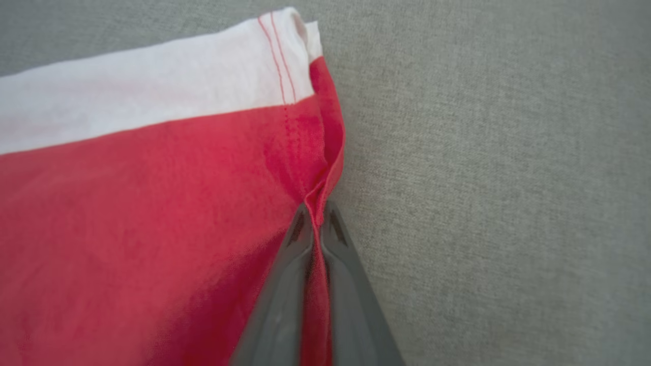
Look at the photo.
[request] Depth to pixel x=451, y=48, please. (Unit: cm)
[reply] 12.5
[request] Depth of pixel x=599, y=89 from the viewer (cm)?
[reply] 11.8
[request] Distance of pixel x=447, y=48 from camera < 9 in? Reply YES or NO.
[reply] YES.
